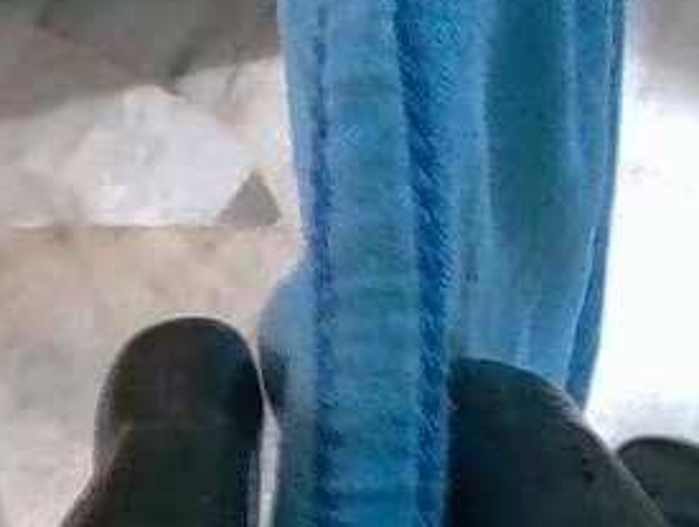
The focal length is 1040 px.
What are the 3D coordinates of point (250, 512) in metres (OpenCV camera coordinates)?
(-0.007, 0.016, 0.066)

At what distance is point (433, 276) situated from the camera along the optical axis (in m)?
0.071

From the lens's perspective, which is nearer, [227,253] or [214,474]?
[214,474]

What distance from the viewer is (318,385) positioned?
7.0cm

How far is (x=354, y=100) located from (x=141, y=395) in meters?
0.027

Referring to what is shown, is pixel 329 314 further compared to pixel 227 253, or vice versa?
pixel 227 253

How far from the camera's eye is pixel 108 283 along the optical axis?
0.834 metres

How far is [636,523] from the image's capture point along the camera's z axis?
0.216 ft

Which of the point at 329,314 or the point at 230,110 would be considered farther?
the point at 230,110

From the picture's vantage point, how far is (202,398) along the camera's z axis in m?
0.074

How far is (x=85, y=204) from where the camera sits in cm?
86.0

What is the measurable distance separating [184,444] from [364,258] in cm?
1.8

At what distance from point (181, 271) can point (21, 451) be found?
194 millimetres

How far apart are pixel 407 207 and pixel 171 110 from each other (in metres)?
0.845

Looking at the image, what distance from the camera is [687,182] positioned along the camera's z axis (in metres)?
0.849

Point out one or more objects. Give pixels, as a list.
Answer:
- blue cloth (456, 100)

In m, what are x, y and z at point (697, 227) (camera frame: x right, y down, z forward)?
(0.273, -0.027, 0.834)

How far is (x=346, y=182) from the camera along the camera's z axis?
71 mm
